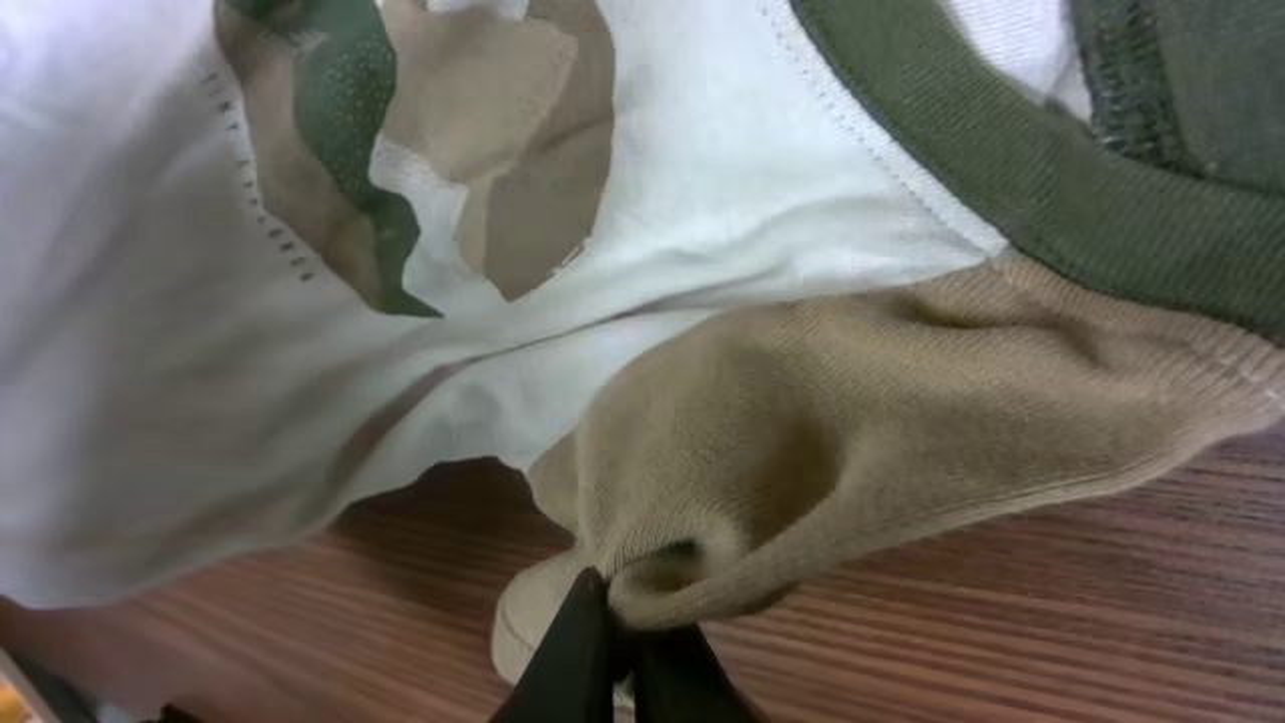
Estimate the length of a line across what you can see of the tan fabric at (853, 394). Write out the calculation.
True size ≈ 4.1 cm
Edges: (822, 300), (901, 541)
Size in pixels = √((901 − 822)² + (541 − 300)²) = 254 px
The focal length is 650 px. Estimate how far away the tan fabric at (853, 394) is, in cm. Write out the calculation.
Distance = focal length × true size ÷ size in pixels = 650 × 4.1 ÷ 254 = 10.5 cm
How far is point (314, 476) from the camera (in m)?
0.195
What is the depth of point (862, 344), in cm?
10.8
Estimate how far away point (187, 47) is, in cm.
15.5
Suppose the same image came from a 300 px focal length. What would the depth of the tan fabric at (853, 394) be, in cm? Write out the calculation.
Distance = focal length × true size ÷ size in pixels = 300 × 4.1 ÷ 254 = 4.8 cm
